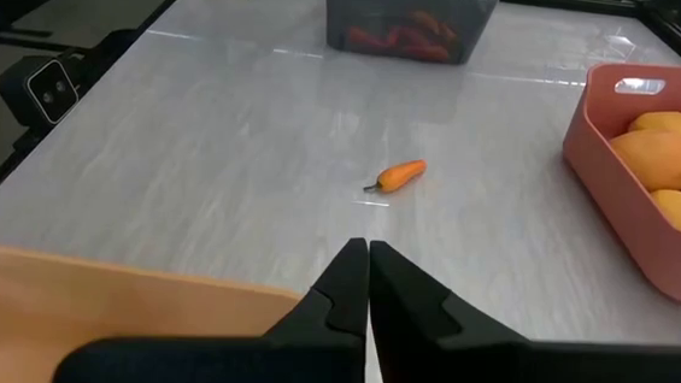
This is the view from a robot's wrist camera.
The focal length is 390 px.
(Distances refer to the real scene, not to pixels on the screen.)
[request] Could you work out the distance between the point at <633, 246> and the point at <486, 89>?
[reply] It's about 23.0 cm.
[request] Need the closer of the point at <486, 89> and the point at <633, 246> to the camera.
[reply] The point at <633, 246> is closer to the camera.
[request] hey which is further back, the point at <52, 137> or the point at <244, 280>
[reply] It would be the point at <52, 137>.
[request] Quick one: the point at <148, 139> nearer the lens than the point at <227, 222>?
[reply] no
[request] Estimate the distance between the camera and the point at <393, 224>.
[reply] The depth is 29.9 cm.
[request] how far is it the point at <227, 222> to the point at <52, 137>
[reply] Roughly 17.5 cm in a straight line.
